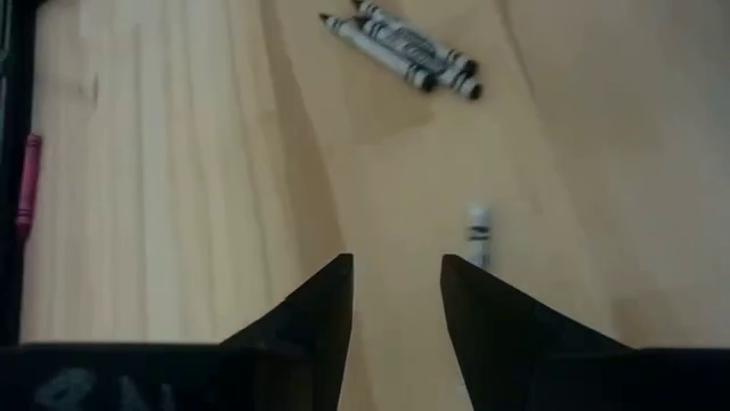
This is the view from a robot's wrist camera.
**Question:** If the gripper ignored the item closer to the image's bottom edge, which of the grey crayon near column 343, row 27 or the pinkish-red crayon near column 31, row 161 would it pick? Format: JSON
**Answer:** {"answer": "the grey crayon"}

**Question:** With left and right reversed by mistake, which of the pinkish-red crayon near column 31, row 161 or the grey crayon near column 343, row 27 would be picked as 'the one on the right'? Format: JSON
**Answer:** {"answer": "the pinkish-red crayon"}

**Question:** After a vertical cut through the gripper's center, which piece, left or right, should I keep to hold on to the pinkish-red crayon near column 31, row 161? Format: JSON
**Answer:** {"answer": "left"}

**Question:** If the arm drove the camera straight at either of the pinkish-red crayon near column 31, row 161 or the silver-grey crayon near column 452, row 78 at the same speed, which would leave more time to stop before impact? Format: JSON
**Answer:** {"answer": "the pinkish-red crayon"}

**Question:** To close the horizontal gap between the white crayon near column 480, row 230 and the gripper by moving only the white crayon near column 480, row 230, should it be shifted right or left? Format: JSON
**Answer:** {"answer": "left"}

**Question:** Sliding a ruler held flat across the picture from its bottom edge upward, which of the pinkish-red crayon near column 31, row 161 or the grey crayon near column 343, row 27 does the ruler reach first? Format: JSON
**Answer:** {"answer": "the pinkish-red crayon"}

